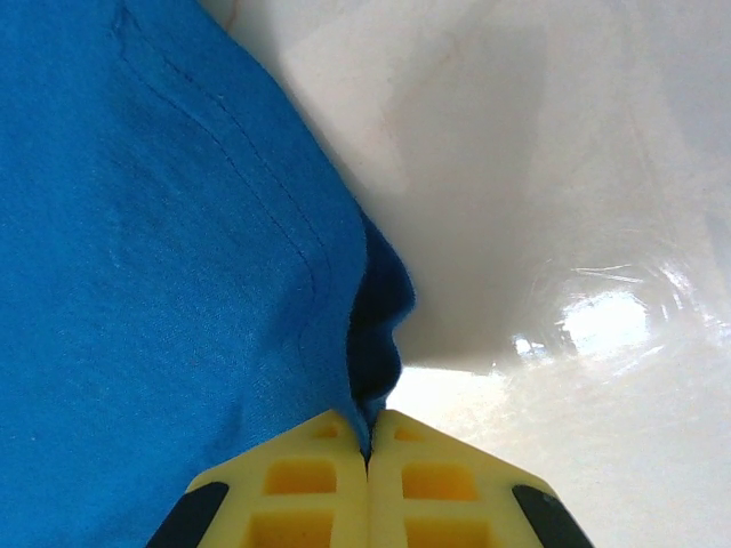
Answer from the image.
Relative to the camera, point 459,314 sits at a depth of 10.1 centimeters.
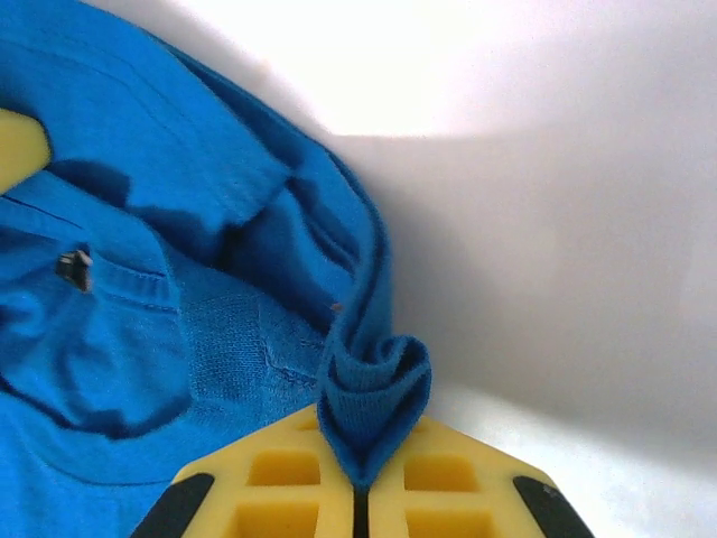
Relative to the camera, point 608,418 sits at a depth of 9.3 centimeters.
